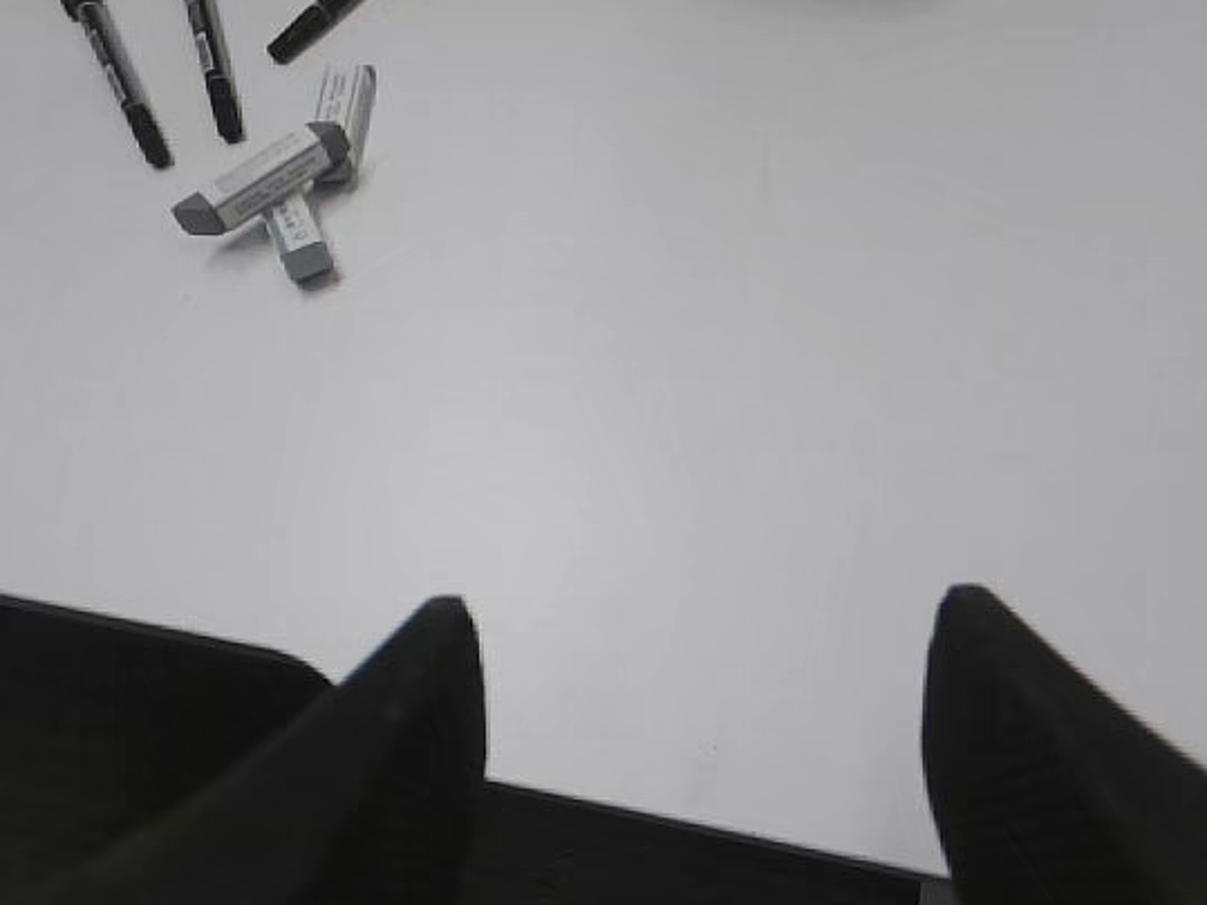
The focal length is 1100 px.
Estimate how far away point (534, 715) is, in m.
0.327
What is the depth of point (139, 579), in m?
0.349
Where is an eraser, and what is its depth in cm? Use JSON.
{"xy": [316, 146], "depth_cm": 39.8}
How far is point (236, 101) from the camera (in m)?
0.434
